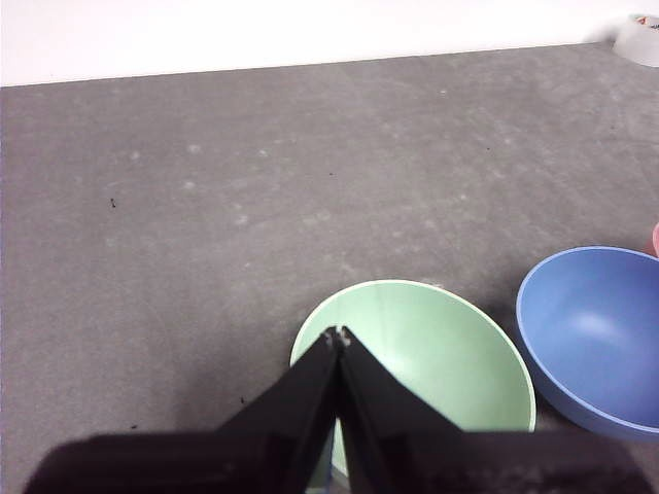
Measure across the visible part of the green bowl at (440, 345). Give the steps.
True span ≈ 14.5 cm
Opposite edges: (317, 307), (533, 390)
Apparent span = √((533 − 317)² + (390 − 307)²) = 231 px
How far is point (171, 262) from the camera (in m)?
0.444
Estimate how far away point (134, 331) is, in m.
0.385
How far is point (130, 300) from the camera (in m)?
0.408
